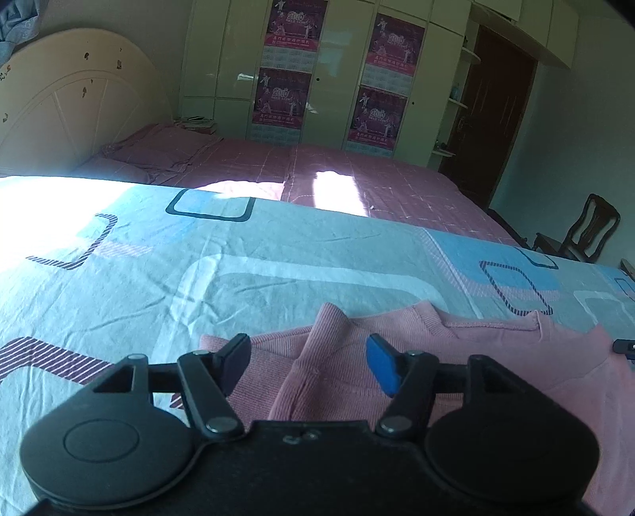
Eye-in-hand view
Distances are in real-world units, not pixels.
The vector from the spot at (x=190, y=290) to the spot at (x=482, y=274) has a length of 0.34 metres.
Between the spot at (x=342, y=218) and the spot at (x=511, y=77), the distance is 3.35 metres.
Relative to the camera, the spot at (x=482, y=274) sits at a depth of 0.34 metres.
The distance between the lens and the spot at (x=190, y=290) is 0.23 metres.
